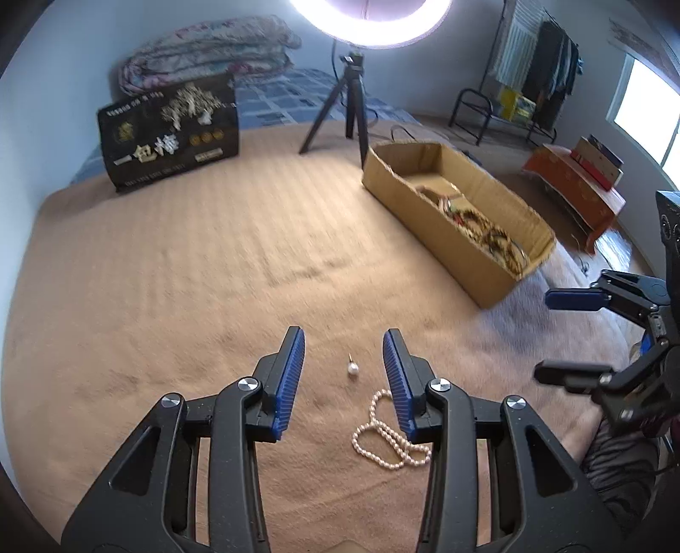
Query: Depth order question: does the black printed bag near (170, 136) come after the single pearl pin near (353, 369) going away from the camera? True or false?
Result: True.
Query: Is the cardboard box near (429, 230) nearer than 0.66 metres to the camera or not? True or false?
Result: True.
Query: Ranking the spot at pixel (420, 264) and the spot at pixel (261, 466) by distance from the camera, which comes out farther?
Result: The spot at pixel (420, 264).
